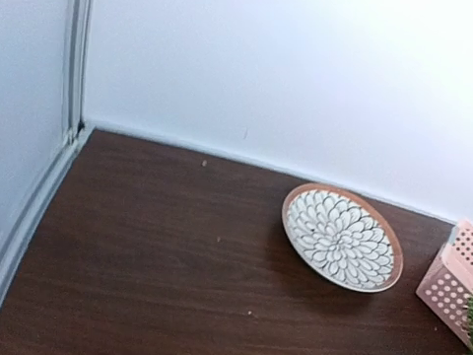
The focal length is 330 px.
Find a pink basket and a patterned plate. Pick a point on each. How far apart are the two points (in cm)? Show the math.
Pink basket: pixel (469, 265), depth ≈ 57.4 cm
Patterned plate: pixel (335, 231), depth ≈ 50.9 cm
Offset in the image plane ≈ 32.3 cm
Depth offset = 57.4 - 50.9 = 6.5 cm
Straight-line distance = √(offset in the image plane² + depth offset²) = √(32.3² + 6.5²) = 32.9 cm
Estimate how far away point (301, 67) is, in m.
0.493
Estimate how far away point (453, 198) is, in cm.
69.9
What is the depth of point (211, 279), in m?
0.389
